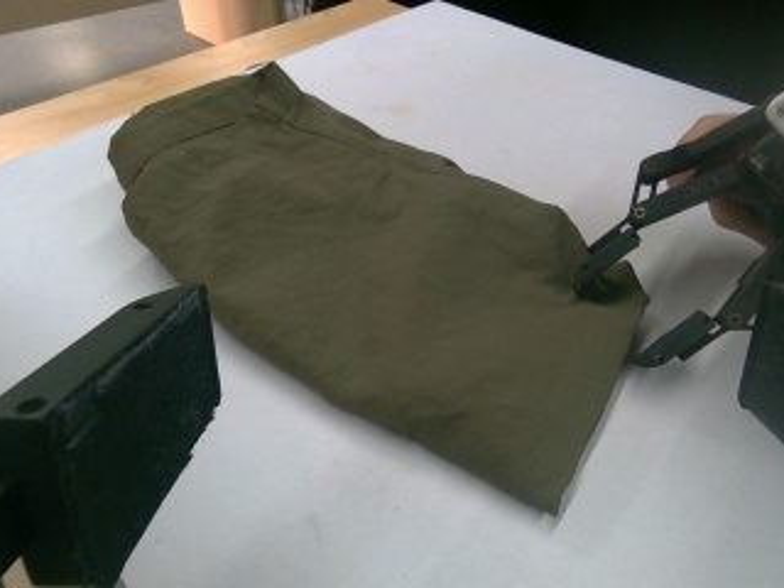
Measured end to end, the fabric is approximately 28 centimeters.
